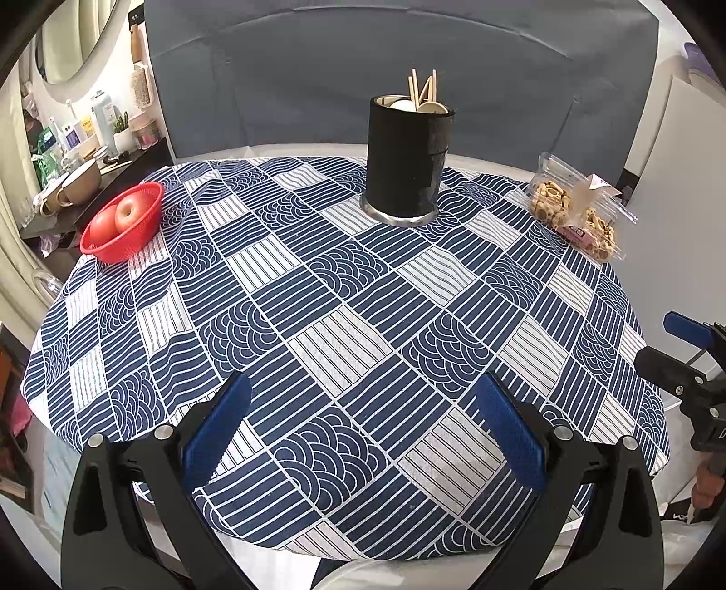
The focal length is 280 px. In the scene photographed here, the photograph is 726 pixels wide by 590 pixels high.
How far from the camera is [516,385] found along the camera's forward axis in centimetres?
23.9

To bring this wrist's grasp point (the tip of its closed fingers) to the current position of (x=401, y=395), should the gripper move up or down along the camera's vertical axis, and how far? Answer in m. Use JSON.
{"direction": "down", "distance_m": 0.053}

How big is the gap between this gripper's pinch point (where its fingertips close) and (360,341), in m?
0.14

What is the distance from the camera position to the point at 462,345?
263 mm

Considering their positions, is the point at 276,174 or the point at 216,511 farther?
the point at 276,174

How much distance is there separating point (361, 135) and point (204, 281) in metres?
0.43

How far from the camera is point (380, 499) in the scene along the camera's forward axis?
0.580 feet

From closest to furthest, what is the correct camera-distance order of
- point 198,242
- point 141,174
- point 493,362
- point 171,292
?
1. point 493,362
2. point 171,292
3. point 198,242
4. point 141,174

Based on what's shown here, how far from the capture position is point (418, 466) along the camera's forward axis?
19.5 cm

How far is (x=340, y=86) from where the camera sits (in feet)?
1.42

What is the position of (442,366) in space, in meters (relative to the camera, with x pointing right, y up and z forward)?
(0.075, -0.067, 0.252)

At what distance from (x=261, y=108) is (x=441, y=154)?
0.42 meters

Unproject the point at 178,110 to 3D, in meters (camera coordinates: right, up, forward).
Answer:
(-0.444, 0.447, 0.453)

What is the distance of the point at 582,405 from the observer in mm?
218

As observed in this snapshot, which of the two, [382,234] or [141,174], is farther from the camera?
[141,174]

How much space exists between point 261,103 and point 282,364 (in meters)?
0.54

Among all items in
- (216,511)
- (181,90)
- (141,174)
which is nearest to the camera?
(216,511)

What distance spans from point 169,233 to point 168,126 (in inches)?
15.69

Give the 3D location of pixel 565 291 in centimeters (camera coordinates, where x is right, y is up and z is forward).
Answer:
(28.5, 0.6, 31.8)

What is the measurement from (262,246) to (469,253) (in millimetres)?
271

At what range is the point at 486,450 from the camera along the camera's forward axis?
200mm

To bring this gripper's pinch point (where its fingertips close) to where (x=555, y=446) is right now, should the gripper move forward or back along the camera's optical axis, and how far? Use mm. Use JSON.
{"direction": "back", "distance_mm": 72}

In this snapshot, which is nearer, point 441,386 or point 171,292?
point 441,386

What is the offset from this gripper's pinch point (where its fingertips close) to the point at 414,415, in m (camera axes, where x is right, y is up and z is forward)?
(0.045, -0.069, 0.092)

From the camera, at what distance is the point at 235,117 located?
486mm

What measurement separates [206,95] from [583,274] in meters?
0.82

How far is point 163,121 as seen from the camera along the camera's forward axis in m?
0.47
